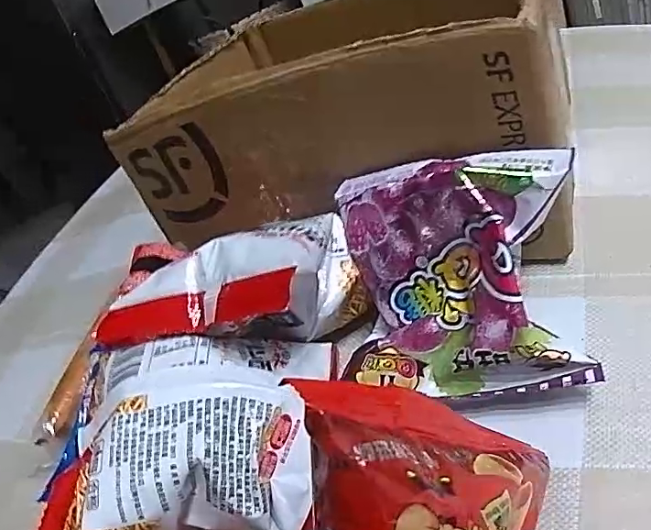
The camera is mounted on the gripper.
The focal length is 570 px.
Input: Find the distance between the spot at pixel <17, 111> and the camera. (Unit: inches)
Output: About 79.2 in.
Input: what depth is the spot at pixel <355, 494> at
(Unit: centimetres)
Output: About 8.4 cm.
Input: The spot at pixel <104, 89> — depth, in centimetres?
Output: About 179.7 cm.
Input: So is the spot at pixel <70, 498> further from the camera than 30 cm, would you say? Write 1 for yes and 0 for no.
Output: 0
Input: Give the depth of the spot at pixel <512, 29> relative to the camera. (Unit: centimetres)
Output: About 16.3 cm.
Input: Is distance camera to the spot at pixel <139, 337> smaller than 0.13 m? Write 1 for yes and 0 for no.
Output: 0
